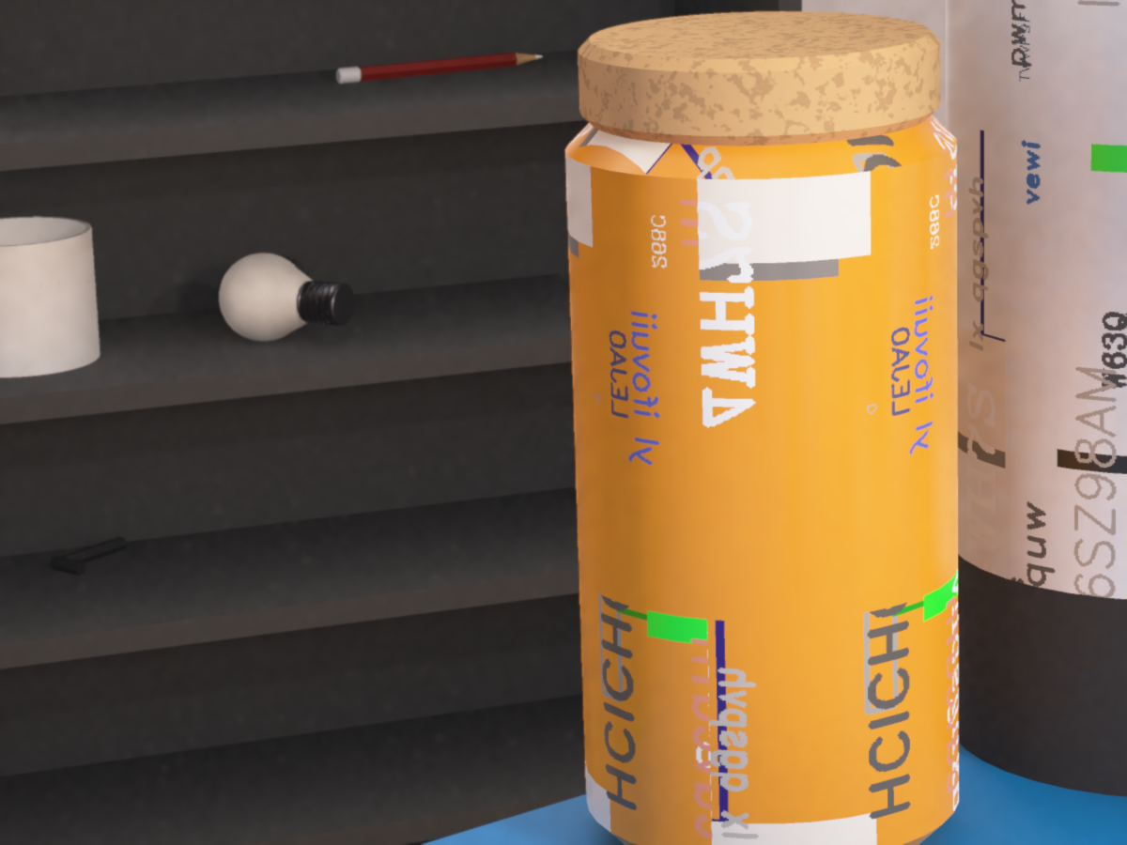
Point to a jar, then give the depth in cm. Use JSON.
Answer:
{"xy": [765, 429], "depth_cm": 58.7}

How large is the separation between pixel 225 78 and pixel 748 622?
153.6cm

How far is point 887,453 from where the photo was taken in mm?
594

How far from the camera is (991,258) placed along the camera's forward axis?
2.114 ft

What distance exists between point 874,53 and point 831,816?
0.137 metres

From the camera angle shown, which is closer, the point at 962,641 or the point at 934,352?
the point at 934,352

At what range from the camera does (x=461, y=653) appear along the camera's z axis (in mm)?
2233

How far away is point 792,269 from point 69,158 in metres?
1.355

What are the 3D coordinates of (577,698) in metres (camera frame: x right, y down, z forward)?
(0.009, 0.185, 2.261)

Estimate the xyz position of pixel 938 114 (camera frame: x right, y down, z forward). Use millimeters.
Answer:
(426, -350, 3821)

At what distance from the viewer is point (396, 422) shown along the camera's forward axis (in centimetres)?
218.1

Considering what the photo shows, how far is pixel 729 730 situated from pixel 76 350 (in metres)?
1.412

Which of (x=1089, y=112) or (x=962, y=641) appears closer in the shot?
(x=1089, y=112)

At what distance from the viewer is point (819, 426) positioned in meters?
0.588

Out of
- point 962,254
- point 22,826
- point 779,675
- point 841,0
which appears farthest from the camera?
point 841,0

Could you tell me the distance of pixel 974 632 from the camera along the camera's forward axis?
2.195ft

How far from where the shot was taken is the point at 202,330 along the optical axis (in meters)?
2.063

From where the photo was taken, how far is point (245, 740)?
7.209ft
